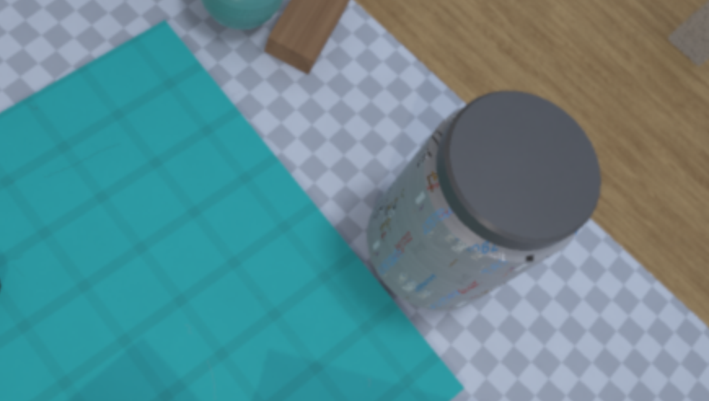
**Question:** What's the camera depth reading for the jar at (x=484, y=201) (m)? Round it.
**Answer:** 0.38 m

**Question:** Based on this photo, what's the distance between the spot at (x=23, y=209) and the jar at (x=484, y=201) (m)? Round it.
**Answer:** 0.26 m

**Question:** Distance between the spot at (x=683, y=147) and the spot at (x=237, y=26) please
In m, please. Round it.
**Answer:** 1.44 m

**Question:** how far between the spot at (x=574, y=196) and the spot at (x=595, y=194)
In m, please. Round it.
**Answer:** 0.01 m

**Question:** Please identify which of the spot at (x=683, y=147) and the spot at (x=595, y=194) is nearest the camera.
**Answer:** The spot at (x=595, y=194)

**Question:** Please verify whether the lens is less than 1 m from the spot at (x=704, y=317).
**Answer:** No

**Question:** Need depth of the spot at (x=613, y=201) from the camera. In m, please. Round it.
**Answer:** 1.63 m

